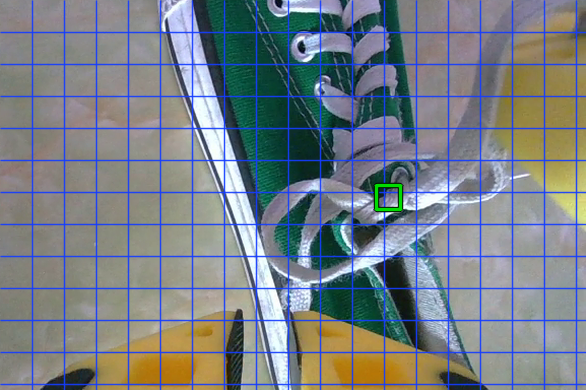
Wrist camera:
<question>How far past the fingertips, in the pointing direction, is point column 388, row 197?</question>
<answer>2.1 cm in the pointing direction.</answer>
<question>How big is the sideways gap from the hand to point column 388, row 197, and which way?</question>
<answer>3.2 cm right, more or less.</answer>
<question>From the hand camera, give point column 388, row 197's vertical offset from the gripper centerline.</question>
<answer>Offset is 1.8 cm up.</answer>
